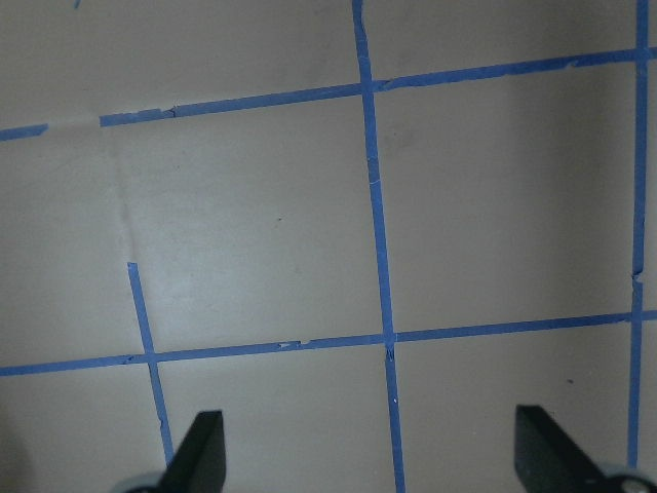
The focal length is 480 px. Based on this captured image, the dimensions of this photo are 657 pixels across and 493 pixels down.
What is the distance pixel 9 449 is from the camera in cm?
53.0

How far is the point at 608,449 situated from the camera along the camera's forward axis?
499 mm

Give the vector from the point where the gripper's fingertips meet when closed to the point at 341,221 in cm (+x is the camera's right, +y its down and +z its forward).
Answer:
(-0.1, -8.3, 29.5)

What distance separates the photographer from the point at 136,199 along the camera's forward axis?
459mm

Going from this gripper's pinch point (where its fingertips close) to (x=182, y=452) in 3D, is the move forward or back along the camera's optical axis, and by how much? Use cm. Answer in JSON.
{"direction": "back", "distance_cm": 4.0}

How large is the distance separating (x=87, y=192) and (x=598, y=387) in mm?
545

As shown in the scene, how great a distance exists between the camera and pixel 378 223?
454 mm

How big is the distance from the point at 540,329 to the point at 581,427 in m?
0.122

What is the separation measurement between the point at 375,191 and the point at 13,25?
362 mm

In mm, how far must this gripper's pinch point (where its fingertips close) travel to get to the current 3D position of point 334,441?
380

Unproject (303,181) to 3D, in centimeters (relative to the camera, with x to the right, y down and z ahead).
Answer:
(-2.5, -6.3, 44.8)

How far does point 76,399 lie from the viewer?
1.676 feet

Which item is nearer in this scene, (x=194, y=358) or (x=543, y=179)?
(x=543, y=179)

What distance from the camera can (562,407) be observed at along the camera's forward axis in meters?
0.490

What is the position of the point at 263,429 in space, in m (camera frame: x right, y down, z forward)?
(-0.071, 0.195, 0.510)

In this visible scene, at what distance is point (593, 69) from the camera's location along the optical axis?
41.4 cm

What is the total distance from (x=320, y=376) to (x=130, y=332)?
0.201m

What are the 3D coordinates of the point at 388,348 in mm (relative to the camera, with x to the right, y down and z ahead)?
(59, 102, 483)

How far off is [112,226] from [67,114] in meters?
0.111

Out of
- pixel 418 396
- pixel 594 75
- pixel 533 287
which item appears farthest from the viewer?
pixel 418 396

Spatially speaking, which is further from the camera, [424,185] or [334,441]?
[334,441]

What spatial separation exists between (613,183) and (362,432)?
0.348m

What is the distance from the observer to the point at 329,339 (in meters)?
0.483

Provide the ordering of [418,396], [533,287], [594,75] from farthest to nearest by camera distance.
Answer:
[418,396]
[533,287]
[594,75]

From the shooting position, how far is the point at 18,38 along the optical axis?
43.1cm

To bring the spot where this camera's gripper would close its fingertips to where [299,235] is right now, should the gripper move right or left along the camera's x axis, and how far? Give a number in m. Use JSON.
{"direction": "left", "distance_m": 0.042}
